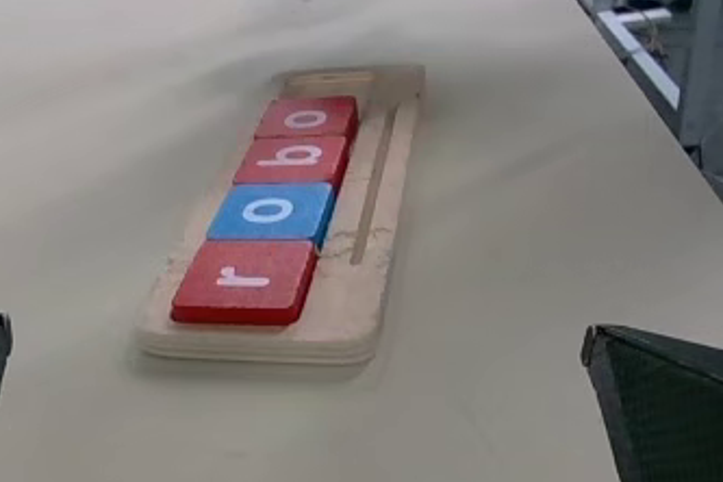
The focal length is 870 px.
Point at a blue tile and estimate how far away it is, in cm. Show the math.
Location: (259, 213)
Opposite edges: (221, 209), (331, 214)
Size in pixels = √((331 - 221)² + (214 - 209)²) = 110 px
Physical size ≈ 3.1 cm
Depth = focal length × physical size / size in pixels = 870 × 3.1 / 110 = 24.5 cm
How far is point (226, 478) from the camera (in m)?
0.172
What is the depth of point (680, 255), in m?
0.210
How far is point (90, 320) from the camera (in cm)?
22.6
